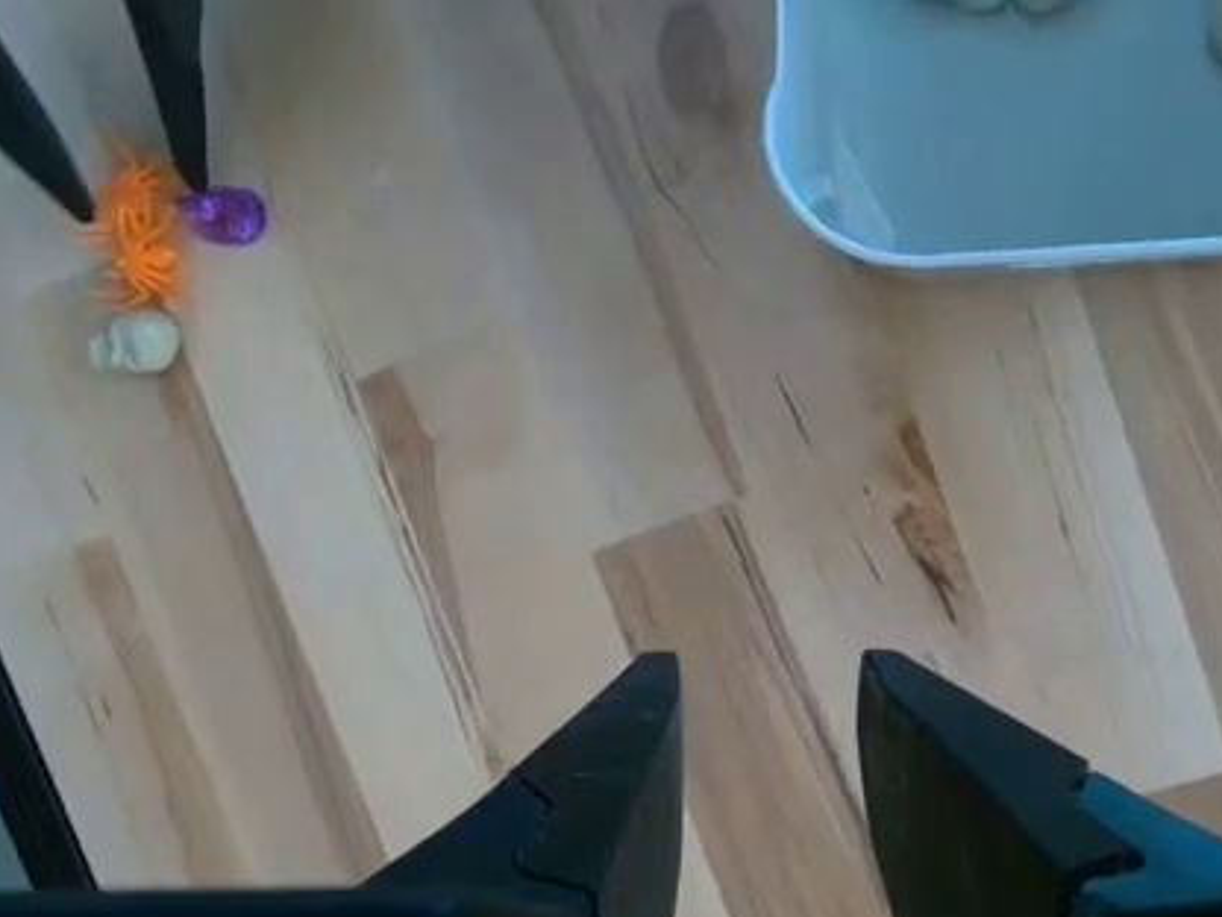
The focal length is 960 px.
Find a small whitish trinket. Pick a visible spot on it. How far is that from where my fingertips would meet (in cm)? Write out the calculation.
Where the fingertips would meet: pixel (787, 692), depth: about 10.9 cm
Small whitish trinket: pixel (136, 348), depth: about 24.7 cm
Ahead = object depth - fingertip depth = 24.7 - 10.9 = 13.8 cm
Right of the fingertips: about -15.6 cm
Down from the fingertips: about -6.5 cm
Total distance = sqrt(ahead^2 + right^2 + down^2) = sqrt(13.8^2 + (-15.6)^2 + (-6.5)^2) = 21.8 cm
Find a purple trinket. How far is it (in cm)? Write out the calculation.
Position in the image: (221, 213)
Edges: (186, 216), (265, 216)
Size in the image = 265 - 186 = 79 px
Real size: about 2.2 cm
Distance = focal length * real size / size in the image = 960 * 2.2 / 79 = 26.7 cm
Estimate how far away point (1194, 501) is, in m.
0.22
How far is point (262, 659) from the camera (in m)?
0.27
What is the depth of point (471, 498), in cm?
25.1
